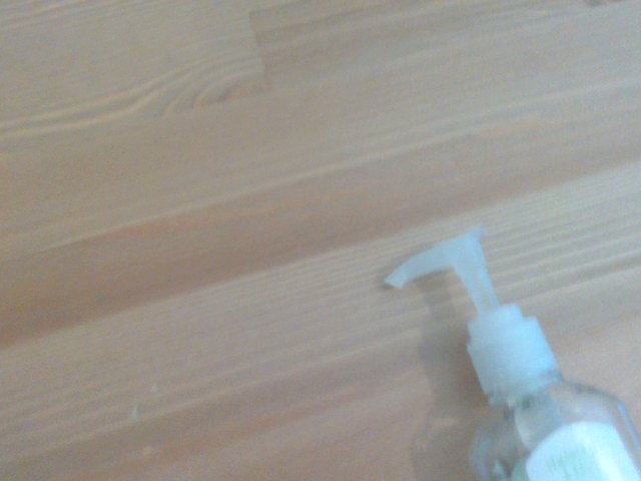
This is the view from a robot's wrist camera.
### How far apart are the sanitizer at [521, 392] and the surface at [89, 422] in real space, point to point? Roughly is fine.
approximately 16 cm

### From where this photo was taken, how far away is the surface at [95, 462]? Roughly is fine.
approximately 24 cm

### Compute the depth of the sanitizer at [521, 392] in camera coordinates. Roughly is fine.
approximately 22 cm

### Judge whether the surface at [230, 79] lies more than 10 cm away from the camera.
yes

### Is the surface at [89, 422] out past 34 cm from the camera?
no

